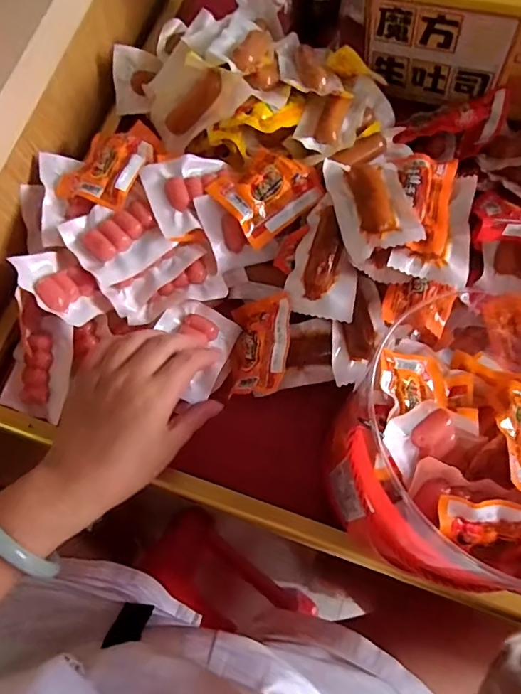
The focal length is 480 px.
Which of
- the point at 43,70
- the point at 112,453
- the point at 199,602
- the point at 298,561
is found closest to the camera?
the point at 112,453

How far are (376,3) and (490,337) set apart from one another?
1.073ft

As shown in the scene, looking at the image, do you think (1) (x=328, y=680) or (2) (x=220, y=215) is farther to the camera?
(1) (x=328, y=680)

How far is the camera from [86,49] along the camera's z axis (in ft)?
1.468

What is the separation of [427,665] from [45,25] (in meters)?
0.779

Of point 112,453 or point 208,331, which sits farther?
point 208,331

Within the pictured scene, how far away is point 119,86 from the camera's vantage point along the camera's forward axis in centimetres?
48.4

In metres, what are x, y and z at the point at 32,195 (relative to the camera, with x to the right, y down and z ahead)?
(-0.206, -0.136, 0.431)

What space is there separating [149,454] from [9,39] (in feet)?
1.098

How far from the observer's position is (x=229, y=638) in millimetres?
440

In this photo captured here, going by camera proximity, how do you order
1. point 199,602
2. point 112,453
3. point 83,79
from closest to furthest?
1. point 112,453
2. point 83,79
3. point 199,602

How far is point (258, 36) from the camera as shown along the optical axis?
45.5 cm

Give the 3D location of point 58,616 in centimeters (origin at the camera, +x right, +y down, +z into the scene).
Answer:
(-20.7, 27.7, 49.1)

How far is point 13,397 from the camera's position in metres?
0.420

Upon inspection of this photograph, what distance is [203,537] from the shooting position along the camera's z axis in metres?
0.877

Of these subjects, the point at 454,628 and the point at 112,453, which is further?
the point at 454,628

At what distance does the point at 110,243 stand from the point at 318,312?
0.184 metres

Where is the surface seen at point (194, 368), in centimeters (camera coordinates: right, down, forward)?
(-4.8, 1.6, 35.1)

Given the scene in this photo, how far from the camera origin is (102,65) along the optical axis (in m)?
0.479

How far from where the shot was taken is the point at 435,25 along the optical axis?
17.32 inches

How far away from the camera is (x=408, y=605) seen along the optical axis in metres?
0.633

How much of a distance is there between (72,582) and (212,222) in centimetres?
41.0

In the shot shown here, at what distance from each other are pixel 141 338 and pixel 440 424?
0.219 metres
